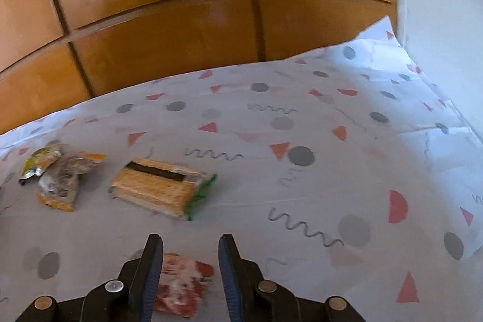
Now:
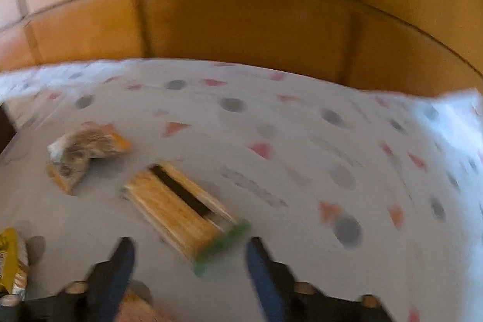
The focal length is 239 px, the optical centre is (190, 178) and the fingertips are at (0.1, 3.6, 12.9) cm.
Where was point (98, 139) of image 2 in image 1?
[78, 159]
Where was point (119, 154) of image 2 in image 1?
[99, 164]
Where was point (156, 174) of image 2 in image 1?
[133, 168]
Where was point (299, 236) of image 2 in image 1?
[261, 171]
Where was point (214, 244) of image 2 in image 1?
[195, 194]
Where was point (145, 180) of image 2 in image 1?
[125, 175]
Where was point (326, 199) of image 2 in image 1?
[274, 142]
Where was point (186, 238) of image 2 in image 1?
[171, 198]
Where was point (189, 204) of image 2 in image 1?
[166, 177]
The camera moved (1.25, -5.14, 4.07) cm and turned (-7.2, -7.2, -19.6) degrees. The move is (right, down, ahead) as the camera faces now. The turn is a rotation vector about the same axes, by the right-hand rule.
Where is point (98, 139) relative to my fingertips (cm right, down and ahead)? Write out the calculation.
Match in image 1: (78, 159)
Lens distortion: small
Without the rotation = (78, 159) rotated by (7.2, 7.2, 19.6) degrees = (127, 99)
Disparity in y = 99 − 139 = -40 px
Pixels from centre = 99 − 178 = -79 px
Depth = (focal length × move down − pixels from centre × move ahead) ÷ disparity = (239 × (-5.14) − (-79) × 4.07) ÷ (-40) = (-1228.46 − (-321.53)) ÷ (-40) = -906.93 ÷ (-40) = 22.7 cm
Right of the camera ≈ -9.4 cm
Down from the camera ≈ -4.0 cm
Offset = (right, down, depth) − fingertips = (-9.4, -4.0, 22.7) − (0.1, 3.6, 12.9) = (-9.5, -7.6, 9.8) cm
If I closed now, would that point be between the fingertips? no
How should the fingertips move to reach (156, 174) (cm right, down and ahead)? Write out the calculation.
Match in image 1: (133, 168)
Lens distortion: small
Without the rotation = (133, 168) rotated by (7.2, 7.2, 19.6) degrees = (174, 125)
Disparity in y = 125 − 174 = -49 px
Pixels from centre = 125 − 178 = -53 px
Depth = (focal length × move down − pixels from centre × move ahead) ÷ disparity = (239 × (-5.14) − (-53) × 4.07) ÷ (-49) = (-1228.46 − (-215.71)) ÷ (-49) = -1012.75 ÷ (-49) = 20.7 cm
Right of the camera = (x − centre x) × depth ÷ focal length = (156 − 190) × 20.7 ÷ 239 = -2.9 cm
Down from the camera = (y − centre y) × depth ÷ focal length = (174 − 178) × 20.7 ÷ 239 = -0.3 cm
Offset = (right, down, depth) − fingertips = (-2.9, -0.3, 20.7) − (0.1, 3.6, 12.9) = (-3.0, -3.9, 7.8) cm
If I closed now, would that point be between the fingertips? no
